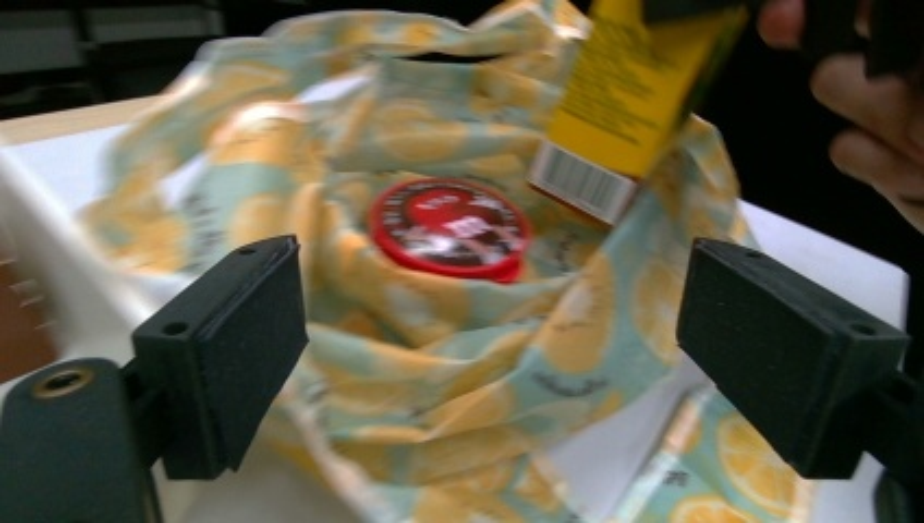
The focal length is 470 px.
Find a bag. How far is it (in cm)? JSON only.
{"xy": [436, 360], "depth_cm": 15.5}
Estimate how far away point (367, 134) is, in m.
0.241
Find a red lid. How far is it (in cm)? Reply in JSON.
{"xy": [450, 229], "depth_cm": 18.1}
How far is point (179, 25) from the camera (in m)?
1.413
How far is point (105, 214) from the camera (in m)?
0.139
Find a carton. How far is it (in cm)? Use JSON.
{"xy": [641, 88], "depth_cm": 17.2}
